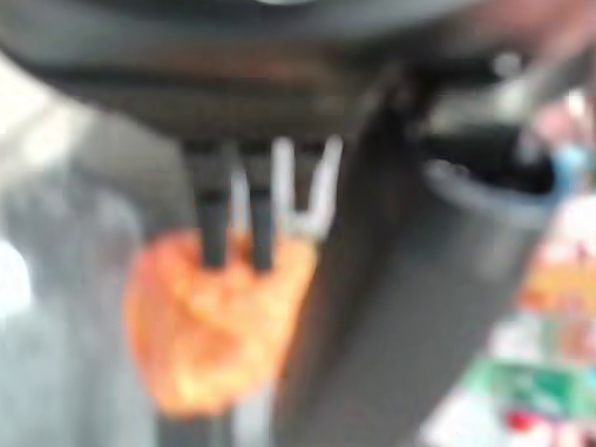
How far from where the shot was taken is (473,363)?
9.0cm

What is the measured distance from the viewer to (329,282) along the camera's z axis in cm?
9.6

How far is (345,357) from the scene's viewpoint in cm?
9.7

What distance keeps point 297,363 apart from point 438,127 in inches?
3.29

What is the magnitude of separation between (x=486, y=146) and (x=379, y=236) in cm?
2.6

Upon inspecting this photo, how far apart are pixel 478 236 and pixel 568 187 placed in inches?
0.90

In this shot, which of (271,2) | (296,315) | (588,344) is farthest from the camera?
(588,344)

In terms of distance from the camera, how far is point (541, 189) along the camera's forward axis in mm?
75

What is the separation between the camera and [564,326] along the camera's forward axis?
0.433m

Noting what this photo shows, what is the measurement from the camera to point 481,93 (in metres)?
0.061

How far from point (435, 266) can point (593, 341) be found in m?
0.481

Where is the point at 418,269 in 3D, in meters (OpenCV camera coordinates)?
(0.024, 0.009, 0.073)

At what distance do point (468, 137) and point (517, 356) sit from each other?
0.497m

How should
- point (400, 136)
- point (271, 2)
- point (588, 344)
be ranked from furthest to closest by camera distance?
point (588, 344), point (400, 136), point (271, 2)

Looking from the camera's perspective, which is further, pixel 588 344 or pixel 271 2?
pixel 588 344

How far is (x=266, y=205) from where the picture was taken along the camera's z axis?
16.9cm

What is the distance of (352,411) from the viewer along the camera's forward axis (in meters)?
0.108

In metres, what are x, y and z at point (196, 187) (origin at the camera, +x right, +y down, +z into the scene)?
(-0.040, -0.014, 0.139)

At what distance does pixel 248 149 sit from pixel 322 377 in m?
0.081

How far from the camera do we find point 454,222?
2.59 inches

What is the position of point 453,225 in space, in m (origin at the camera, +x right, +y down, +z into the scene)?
(0.028, 0.001, 0.066)

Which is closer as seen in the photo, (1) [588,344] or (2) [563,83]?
(2) [563,83]
